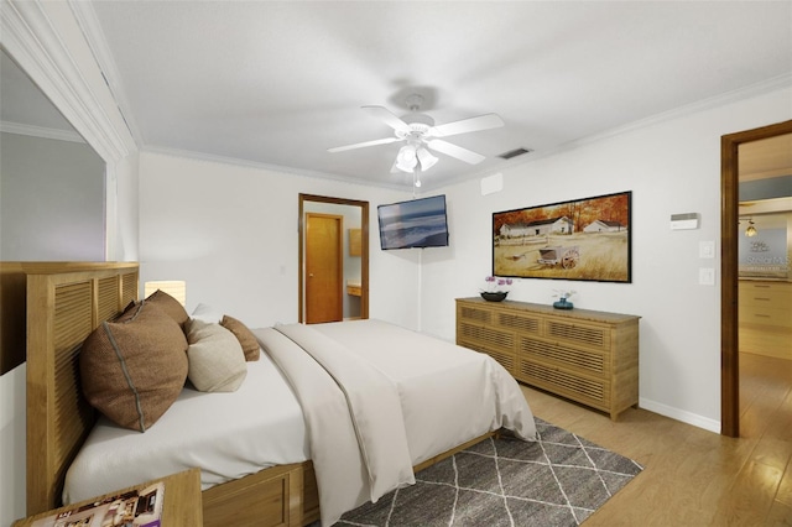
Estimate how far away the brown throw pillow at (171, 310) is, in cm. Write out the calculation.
Edges: (152, 292), (188, 321)
Actual size ≈ 30.7 cm
Apparent size = √((188 - 152)² + (321 - 292)²) = 46 px
Focal length ≈ 330 px
Depth = focal length × actual size / apparent size = 330 × 30.7 / 46 = 220.2 cm
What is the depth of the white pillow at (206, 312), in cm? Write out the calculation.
Edges: (193, 310), (222, 319)
Actual size ≈ 23.6 cm
Apparent size = √((222 - 193)² + (319 - 310)²) = 30 px
Depth = focal length × actual size / apparent size = 330 × 23.6 / 30 = 259.6 cm
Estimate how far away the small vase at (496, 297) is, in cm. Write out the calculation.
Edges: (480, 295), (507, 295)
Actual size ≈ 31.1 cm
Apparent size = 507 - 480 = 27 px
Depth = focal length × actual size / apparent size = 330 × 31.1 / 27 = 380.1 cm
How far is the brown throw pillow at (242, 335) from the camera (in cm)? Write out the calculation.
Edges: (226, 315), (258, 360)
Actual size ≈ 36.2 cm
Apparent size = √((258 - 226)² + (360 - 315)²) = 55 px
Depth = focal length × actual size / apparent size = 330 × 36.2 / 55 = 217.2 cm
